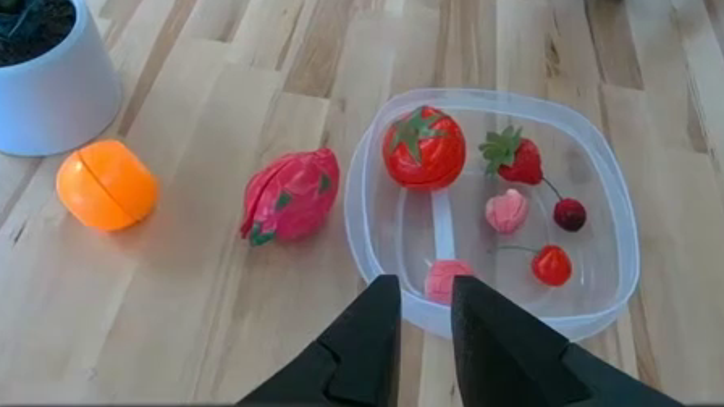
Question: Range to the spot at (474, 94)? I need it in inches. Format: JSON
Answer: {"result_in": 14.4}

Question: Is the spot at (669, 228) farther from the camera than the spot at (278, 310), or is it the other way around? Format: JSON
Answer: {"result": "spot at (669, 228)"}

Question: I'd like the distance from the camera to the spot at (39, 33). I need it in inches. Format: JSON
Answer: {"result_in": 13.3}

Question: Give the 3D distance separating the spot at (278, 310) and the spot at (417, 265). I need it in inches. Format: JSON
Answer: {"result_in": 3.6}

